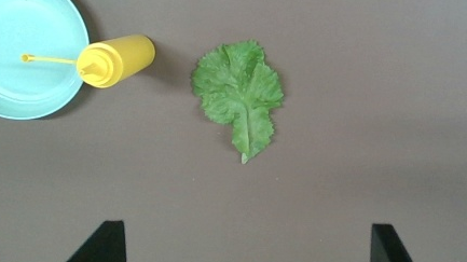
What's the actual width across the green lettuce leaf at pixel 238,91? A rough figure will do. About 113mm
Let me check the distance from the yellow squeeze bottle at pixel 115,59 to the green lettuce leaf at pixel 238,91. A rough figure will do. About 183mm
